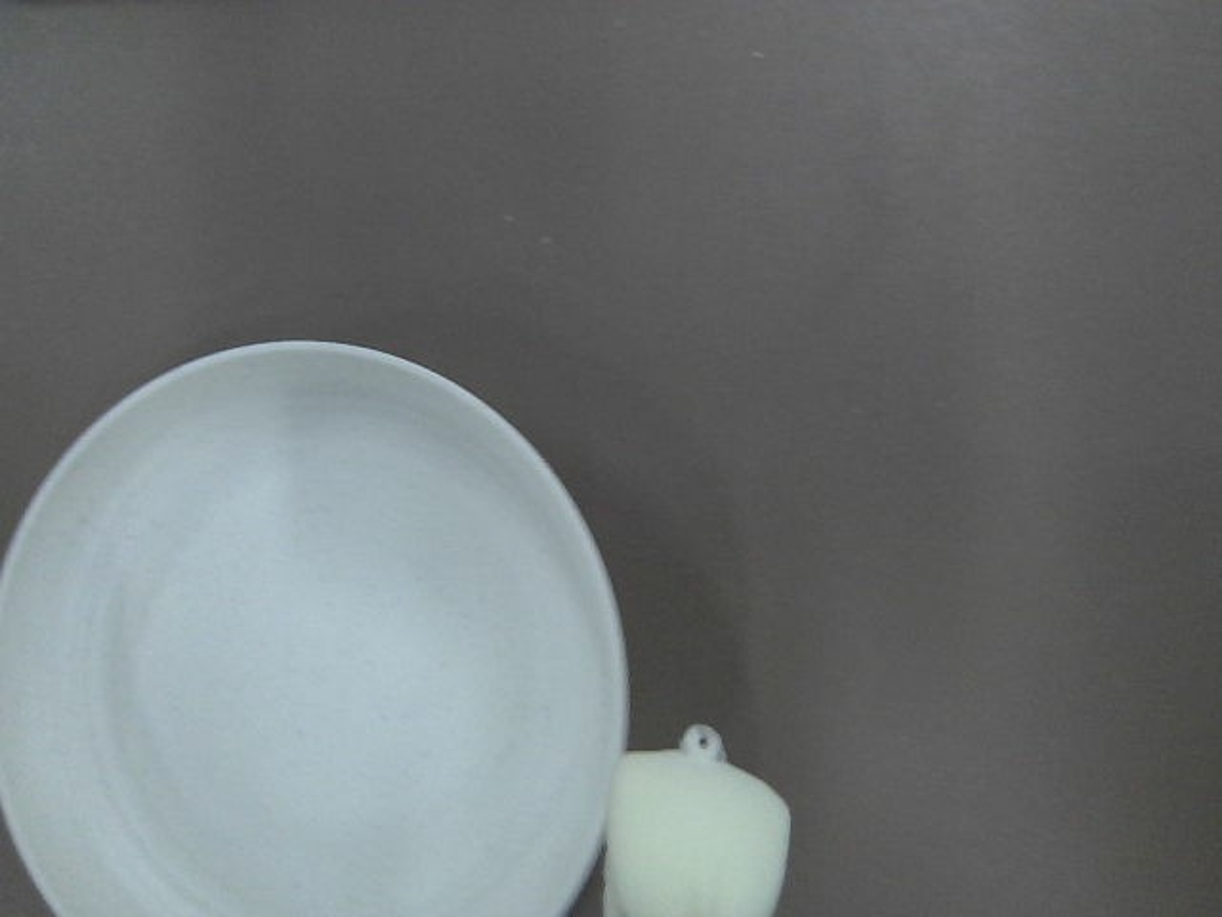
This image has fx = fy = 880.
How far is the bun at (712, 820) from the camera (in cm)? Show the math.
Real size ~ 3.6 cm
Opposite edges: (608, 820), (791, 820)
Apparent size = 791 - 608 = 183 px
Depth = focal length * real size / apparent size = 880 * 3.6 / 183 = 17.3 cm
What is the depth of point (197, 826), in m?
0.277
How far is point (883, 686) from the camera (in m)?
0.257
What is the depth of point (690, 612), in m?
0.266
